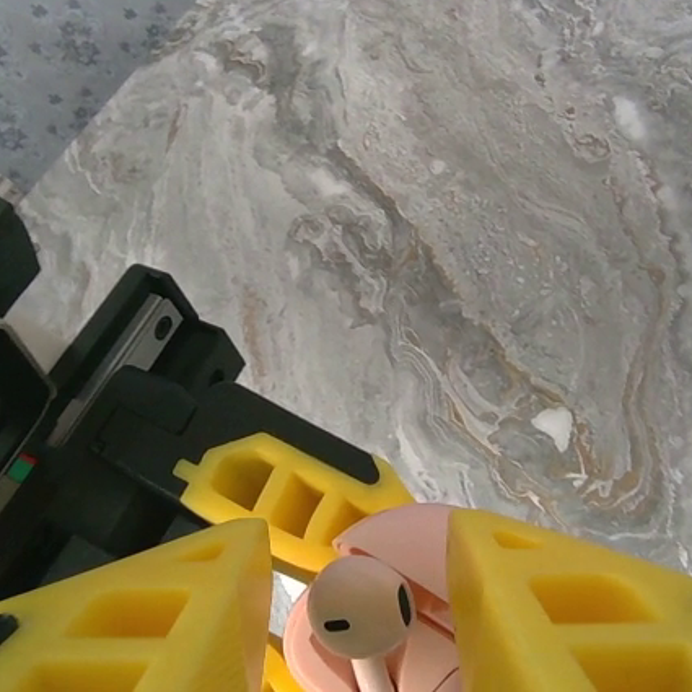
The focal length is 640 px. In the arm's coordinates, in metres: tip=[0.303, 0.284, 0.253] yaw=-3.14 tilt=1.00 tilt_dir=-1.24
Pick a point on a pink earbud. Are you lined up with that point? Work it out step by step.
Pink earbud: at (360, 601)
Going straight down, the gripper lands at: (396, 551)
Offset right in the picture ≈ -0.005 m
Offset up in the picture ≈ -0.008 m
Picture right, in the arm's axes = (cos(yaw), sin(yaw)) = (cos(-3.14), sin(-3.14)) = (-1.000, -0.002)
Picture up, in the arm's axes = (-sin(yaw), cos(yaw)) = (0.002, -1.000)
Move = offset right · picture right + offset up · picture up = -0.005 · (-1.000, -0.002) + (-0.008) · (0.002, -1.000) = (0.005, 0.008) m
New position = tip + move = (0.303, 0.284) + (0.005, 0.008) = (0.308, 0.292) m
Distance to move = √(0.005² + 0.008²) = 0.009 m
Lined up (within 0.02 m)? 0.009 < 0.02, so yes
